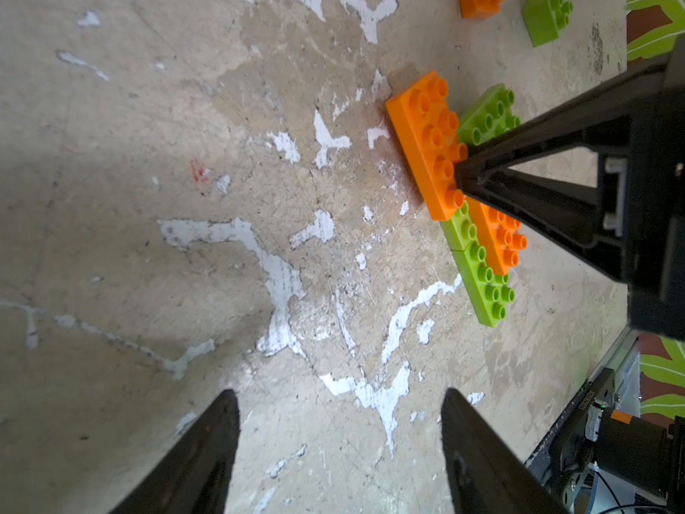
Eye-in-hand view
Operator: Up-down offset from the TCP line to the top orange brick at (426, 123), per the wrist camera? Don't use digits.
Robot: up six centimetres
Operator: In the approach direction, what's the distance between the fingertips and the top orange brick at (426, 123)? Don't use digits.
Robot: nine centimetres
Operator: Is the top orange brick at (426, 123) left or right of the gripper, and by how much? Don't use digits.
Robot: right four centimetres
